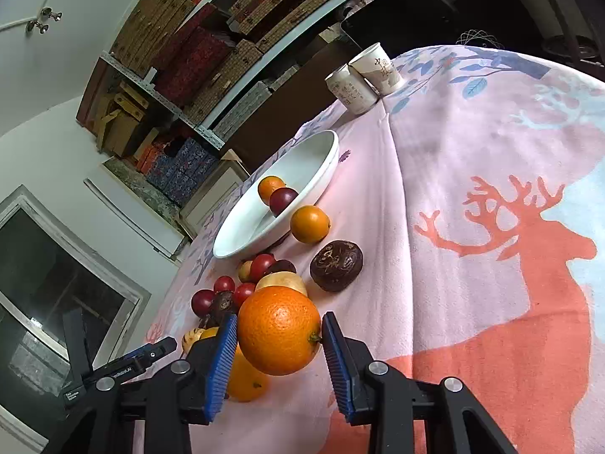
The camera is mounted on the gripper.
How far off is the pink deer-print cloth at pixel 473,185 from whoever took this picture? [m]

I'd say 0.135 m.

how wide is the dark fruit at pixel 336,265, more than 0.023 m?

yes

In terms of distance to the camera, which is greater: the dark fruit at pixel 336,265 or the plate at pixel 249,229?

The plate is further.

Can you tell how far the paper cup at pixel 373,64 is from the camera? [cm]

32.0 cm, roughly.

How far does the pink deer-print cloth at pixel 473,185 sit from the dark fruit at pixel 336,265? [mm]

approx 115 mm

